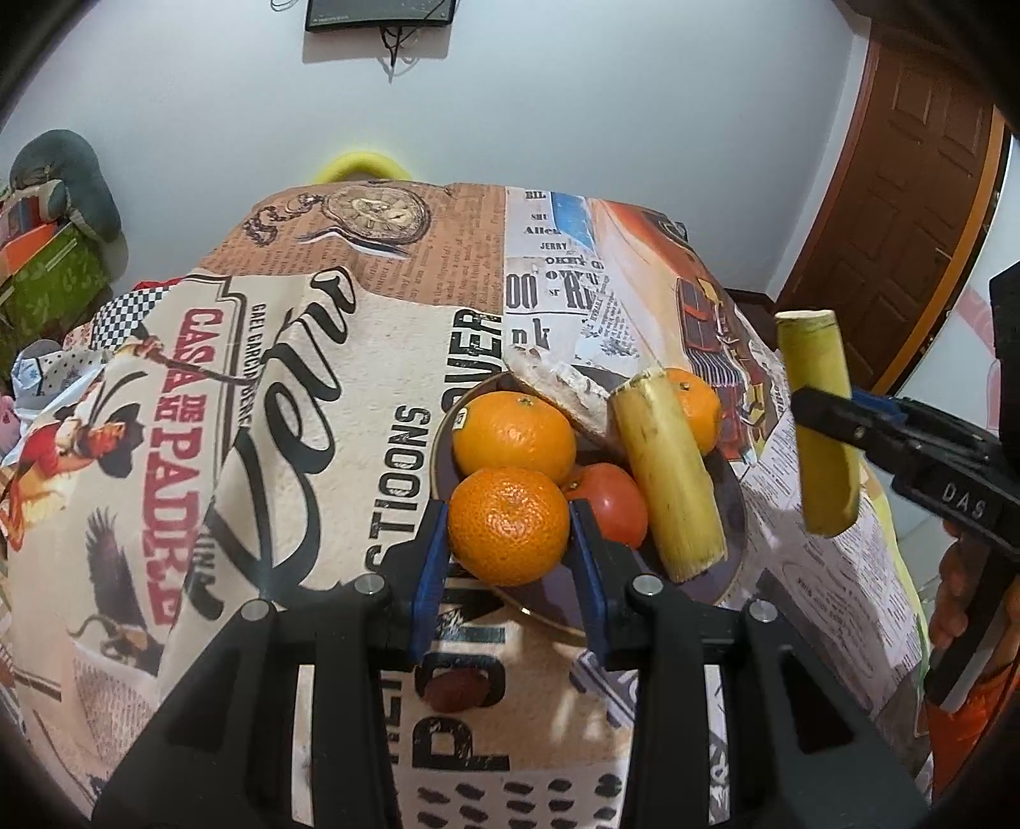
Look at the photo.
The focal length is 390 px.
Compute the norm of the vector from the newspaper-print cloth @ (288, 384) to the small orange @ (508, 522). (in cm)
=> 18.4 centimetres
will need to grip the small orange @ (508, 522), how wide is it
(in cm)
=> 3.4 centimetres
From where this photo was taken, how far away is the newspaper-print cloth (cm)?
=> 21.5 centimetres
